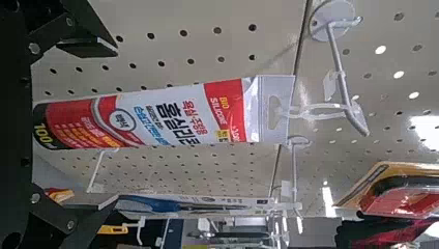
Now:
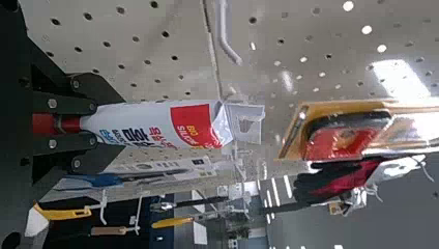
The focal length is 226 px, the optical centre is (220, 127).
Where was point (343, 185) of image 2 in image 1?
[388, 238]
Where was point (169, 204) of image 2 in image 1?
[208, 233]
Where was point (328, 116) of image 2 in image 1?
[405, 176]
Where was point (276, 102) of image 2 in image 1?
[333, 148]
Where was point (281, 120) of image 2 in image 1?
[331, 165]
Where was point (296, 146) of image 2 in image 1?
[359, 198]
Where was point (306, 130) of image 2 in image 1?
[378, 185]
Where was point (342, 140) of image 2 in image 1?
[408, 198]
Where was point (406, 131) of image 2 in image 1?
out of view
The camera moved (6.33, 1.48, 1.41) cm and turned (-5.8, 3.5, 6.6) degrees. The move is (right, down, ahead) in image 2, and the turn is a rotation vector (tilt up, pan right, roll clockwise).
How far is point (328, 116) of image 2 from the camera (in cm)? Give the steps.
Match in image 1: (405, 176)
Lens distortion: small
Without the rotation = (405, 176) rotated by (5.8, -3.5, -6.6) degrees = (384, 131)
Parallax in x = 384 - 328 = 56 px
Pixels from centre = 384 - 220 = 164 px
Depth = (focal length * move right - pixels from centre * move ahead) / parallax = (226 * 6.33 - 164 * 1.41) / 56 = (1430.58 - 231.24) / 56 = 1199.34 / 56 = 21.4 cm
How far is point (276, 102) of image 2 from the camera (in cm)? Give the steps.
Match in image 1: (333, 148)
Lens distortion: small
Without the rotation = (333, 148) rotated by (5.8, -3.5, -6.6) degrees = (316, 113)
Parallax in x = 316 - 276 = 40 px
Pixels from centre = 316 - 220 = 96 px
Depth = (focal length * move right - pixels from centre * move ahead) / parallax = (226 * 6.33 - 96 * 1.41) / 40 = (1430.58 - 135.36) / 40 = 1295.22 / 40 = 32.4 cm
